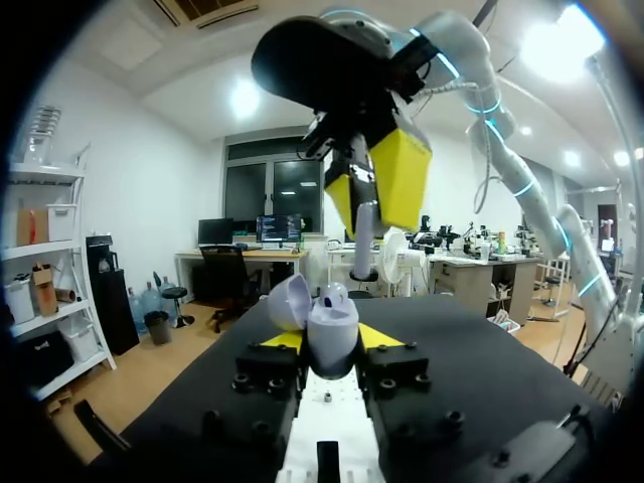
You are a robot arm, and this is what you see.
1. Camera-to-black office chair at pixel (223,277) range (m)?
1.78
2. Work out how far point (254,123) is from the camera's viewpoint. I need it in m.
2.46
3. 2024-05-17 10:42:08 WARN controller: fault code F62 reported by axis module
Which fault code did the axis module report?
The axis module reported fault code F62.
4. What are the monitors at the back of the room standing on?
A wooden-topped desk
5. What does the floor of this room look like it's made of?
It looks like wood or a wood-effect covering.
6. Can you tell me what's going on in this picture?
In a bright lab or office, a gripper holds a small open pale purple container over a black table while a white robot arm with yellow fingers reaches in from above.
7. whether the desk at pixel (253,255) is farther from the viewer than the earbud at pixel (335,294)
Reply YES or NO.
YES
